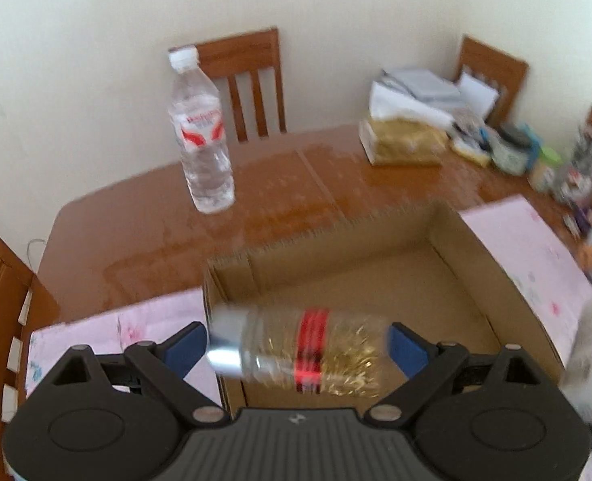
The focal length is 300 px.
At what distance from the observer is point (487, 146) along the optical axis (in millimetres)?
475

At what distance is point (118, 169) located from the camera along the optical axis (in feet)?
3.49

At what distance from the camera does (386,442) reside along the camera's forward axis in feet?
0.16

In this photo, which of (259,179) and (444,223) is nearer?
(444,223)

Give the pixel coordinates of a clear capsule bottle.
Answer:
(300, 353)

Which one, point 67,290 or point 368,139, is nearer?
point 67,290

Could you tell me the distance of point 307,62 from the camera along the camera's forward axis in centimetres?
104.1

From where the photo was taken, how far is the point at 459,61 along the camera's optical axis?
1.09 metres

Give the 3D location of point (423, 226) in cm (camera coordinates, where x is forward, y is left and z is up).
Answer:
(31.0, -14.0, 1.6)

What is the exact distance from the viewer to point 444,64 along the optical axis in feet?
3.90

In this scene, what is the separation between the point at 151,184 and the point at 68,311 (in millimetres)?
256

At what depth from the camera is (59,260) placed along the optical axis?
365 millimetres

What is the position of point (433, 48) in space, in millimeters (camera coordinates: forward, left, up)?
(1116, -651, 931)

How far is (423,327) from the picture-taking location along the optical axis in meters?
0.26

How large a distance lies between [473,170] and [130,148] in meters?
1.15

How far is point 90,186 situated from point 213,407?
134.2 cm

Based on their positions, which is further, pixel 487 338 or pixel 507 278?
pixel 487 338

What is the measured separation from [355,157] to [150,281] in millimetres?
366

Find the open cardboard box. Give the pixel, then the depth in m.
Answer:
(481,258), 0.246 m
